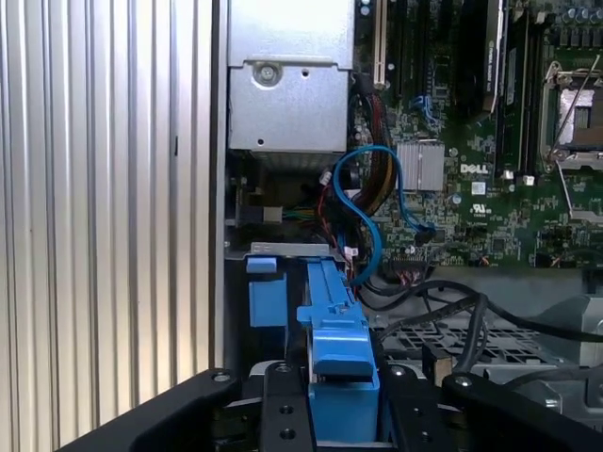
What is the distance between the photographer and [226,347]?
0.249m

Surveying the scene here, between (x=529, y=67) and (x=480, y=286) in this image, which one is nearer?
(x=529, y=67)

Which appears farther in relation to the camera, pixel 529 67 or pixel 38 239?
pixel 38 239

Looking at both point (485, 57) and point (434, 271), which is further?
point (434, 271)

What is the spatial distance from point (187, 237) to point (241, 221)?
16.0 centimetres

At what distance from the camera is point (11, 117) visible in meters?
0.353

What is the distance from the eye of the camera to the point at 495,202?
348 mm

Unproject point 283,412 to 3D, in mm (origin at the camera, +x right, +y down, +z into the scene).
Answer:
(-5, 45, 91)

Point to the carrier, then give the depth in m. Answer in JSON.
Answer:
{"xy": [341, 354], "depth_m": 0.108}

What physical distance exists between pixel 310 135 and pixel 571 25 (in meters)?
0.309

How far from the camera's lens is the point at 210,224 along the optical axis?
0.654ft

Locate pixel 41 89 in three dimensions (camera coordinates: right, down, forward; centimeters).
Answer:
(-24.9, -13.5, 35.2)

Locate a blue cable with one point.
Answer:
[376,247]

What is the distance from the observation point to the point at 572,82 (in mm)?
339

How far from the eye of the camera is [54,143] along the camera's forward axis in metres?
0.356

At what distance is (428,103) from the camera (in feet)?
1.098

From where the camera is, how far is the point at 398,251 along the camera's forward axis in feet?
1.147

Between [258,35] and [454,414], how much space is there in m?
0.190

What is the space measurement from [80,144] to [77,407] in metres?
0.265
